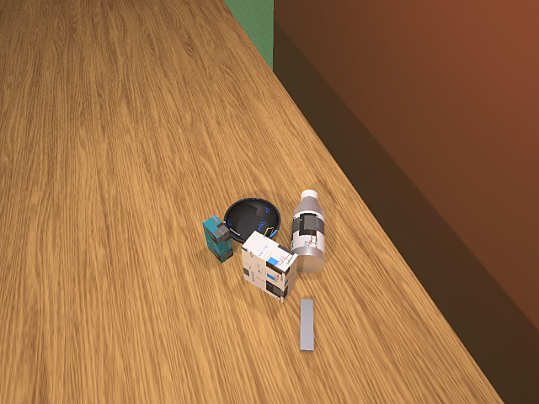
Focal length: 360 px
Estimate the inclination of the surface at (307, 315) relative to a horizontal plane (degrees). 0
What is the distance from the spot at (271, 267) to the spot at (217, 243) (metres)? 0.101
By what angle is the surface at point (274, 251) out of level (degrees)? 0
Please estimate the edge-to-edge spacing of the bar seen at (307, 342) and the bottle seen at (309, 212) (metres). 0.047
